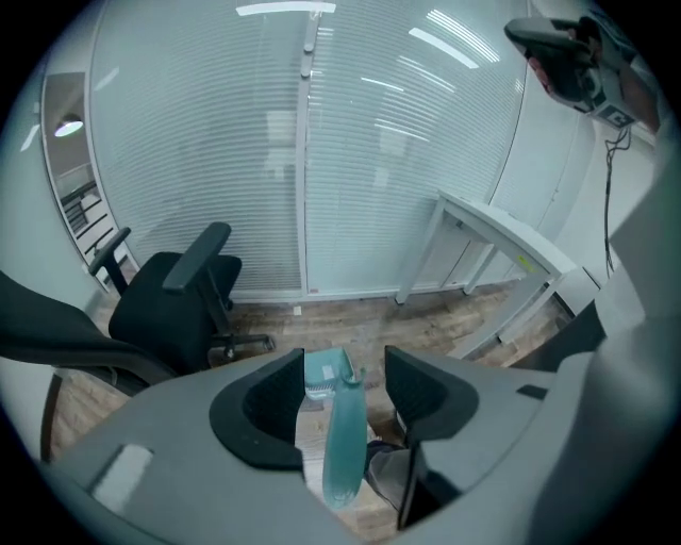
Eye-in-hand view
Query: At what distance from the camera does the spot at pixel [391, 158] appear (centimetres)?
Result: 56.4 cm
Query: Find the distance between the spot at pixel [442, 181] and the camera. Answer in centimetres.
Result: 65.4 cm
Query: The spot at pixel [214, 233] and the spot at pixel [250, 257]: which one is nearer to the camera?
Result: the spot at pixel [214, 233]
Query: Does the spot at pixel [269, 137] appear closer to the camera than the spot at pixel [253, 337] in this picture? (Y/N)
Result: Y
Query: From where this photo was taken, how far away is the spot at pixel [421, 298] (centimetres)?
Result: 115.7 cm
